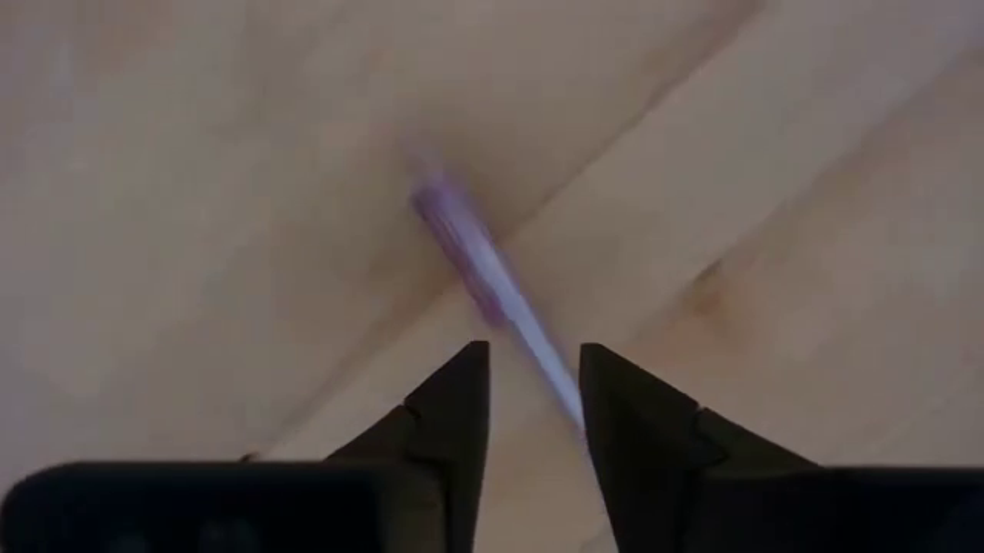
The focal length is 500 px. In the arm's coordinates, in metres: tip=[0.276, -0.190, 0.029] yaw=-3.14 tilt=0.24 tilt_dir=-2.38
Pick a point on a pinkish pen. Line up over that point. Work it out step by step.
Pinkish pen: pixel (485, 295)
Going straight down, the gripper lands at: (507, 322)
Gap right in the image ≈ -0.007 m
Gap up in the image ≈ 0.008 m
Image right, in the arm's axes = (cos(yaw), sin(yaw)) = (cos(-3.14), sin(-3.14)) = (-1.000, -0.002)
Image up, in the arm's axes = (-sin(yaw), cos(yaw)) = (0.002, -1.000)
Move = gap right × image right + gap up × image up = -0.007 × (-1.000, -0.002) + 0.008 × (0.002, -1.000) = (0.007, -0.008) m
Target = tip + move = (0.276, -0.190) + (0.007, -0.008) = (0.283, -0.198) m
Distance to move = √(0.007² + (-0.008)²) = 0.011 m
Already lined up (within 0.02 m)? 0.011 < 0.02, so yes
